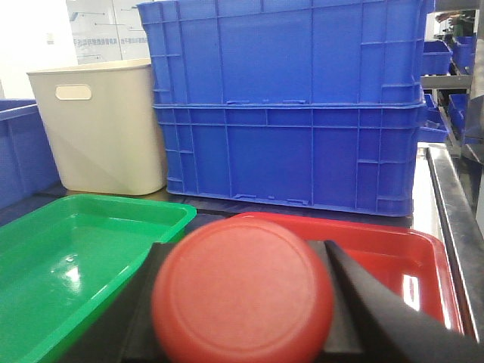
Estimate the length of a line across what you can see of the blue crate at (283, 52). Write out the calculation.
Actual size ≈ 39.8 cm
Edge pixels: (150, 52), (422, 52)
Size in pixels = 422 - 150 = 272 px
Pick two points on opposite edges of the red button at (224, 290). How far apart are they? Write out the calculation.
Actual size ≈ 3.8 cm
Edge pixels: (153, 290), (332, 290)
Size in pixels = 332 - 153 = 179 px
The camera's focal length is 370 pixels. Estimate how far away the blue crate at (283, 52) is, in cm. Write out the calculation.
Distance = focal length × actual size / size in pixels = 370 × 39.8 / 272 = 54.1 cm
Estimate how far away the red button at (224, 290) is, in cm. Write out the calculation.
Distance = focal length × actual size / size in pixels = 370 × 3.8 / 179 = 7.9 cm
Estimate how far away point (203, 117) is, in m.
0.60
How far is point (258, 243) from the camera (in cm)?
8.7
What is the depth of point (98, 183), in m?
0.70
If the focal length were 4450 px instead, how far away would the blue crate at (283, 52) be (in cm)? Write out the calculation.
Distance = focal length × actual size / size in pixels = 4450 × 39.8 / 272 = 651.1 cm
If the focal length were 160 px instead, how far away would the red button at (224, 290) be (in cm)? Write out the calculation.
Distance = focal length × actual size / size in pixels = 160 × 3.8 / 179 = 3.4 cm
